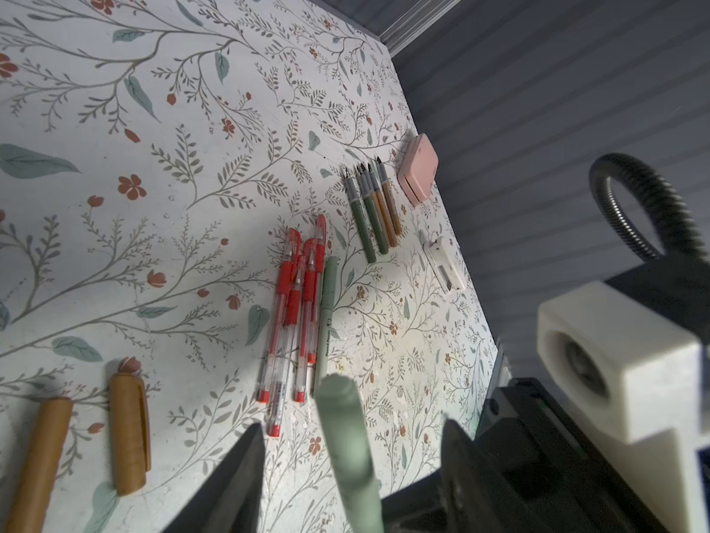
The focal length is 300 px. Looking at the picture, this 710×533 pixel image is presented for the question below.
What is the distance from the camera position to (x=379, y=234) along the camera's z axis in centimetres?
41.7

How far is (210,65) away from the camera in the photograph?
0.271 meters

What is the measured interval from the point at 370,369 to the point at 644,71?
652 millimetres

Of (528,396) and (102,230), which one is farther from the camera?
(102,230)

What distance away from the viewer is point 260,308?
252 mm

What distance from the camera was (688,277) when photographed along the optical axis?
6.8cm

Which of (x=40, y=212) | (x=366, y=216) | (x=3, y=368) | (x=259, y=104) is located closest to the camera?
(x=3, y=368)

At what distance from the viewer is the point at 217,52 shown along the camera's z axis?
0.926 ft

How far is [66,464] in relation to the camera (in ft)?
0.473

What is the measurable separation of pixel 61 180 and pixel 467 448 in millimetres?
237

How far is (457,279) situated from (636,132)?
400mm

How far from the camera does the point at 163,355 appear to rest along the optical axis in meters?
0.188

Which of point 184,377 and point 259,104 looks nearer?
point 184,377

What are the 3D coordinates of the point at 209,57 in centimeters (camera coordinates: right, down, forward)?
(-13.4, -18.1, 27.3)

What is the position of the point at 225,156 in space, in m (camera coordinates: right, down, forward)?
(-0.114, -0.091, 0.261)

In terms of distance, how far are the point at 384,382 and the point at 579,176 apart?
556 millimetres

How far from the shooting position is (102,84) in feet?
0.651

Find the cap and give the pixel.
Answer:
(342,415)
